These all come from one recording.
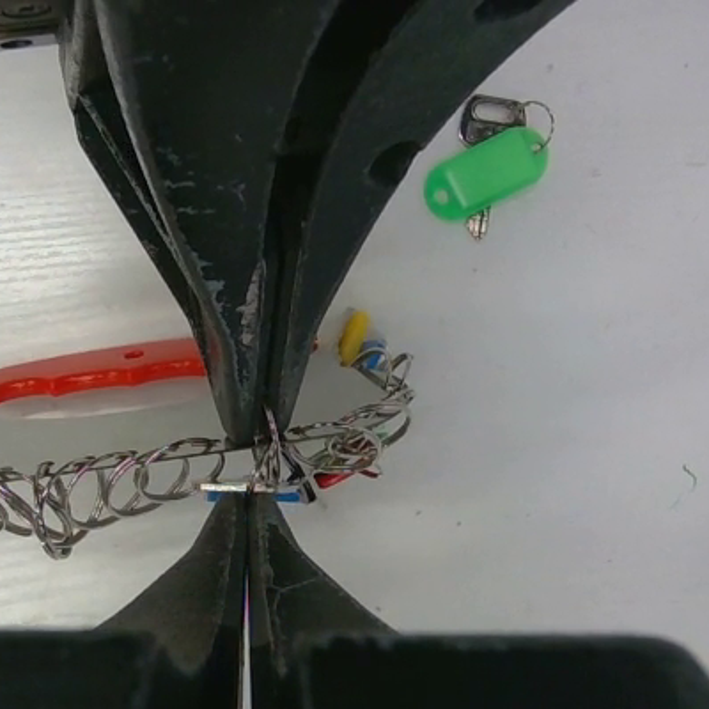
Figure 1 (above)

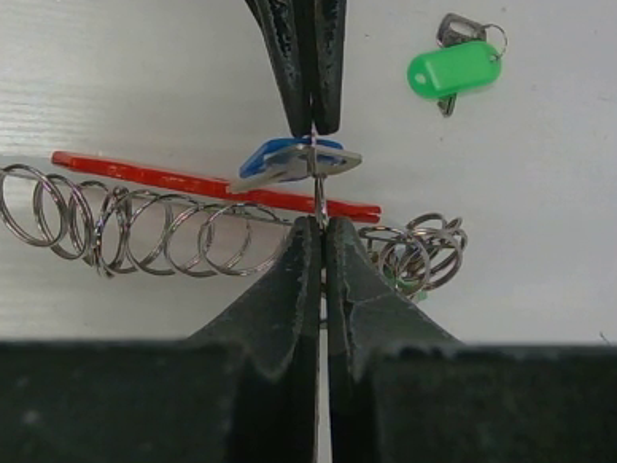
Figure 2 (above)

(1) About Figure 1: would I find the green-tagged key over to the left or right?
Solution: right
